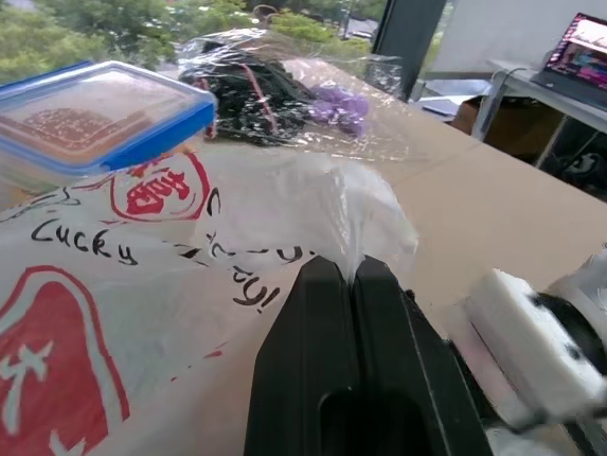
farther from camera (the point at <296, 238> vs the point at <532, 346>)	The point at <532, 346>.
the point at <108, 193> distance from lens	155 mm.
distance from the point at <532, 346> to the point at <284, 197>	103 mm.
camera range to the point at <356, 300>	77 mm.
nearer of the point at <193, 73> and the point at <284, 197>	The point at <284, 197>.
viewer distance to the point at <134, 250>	137 mm.
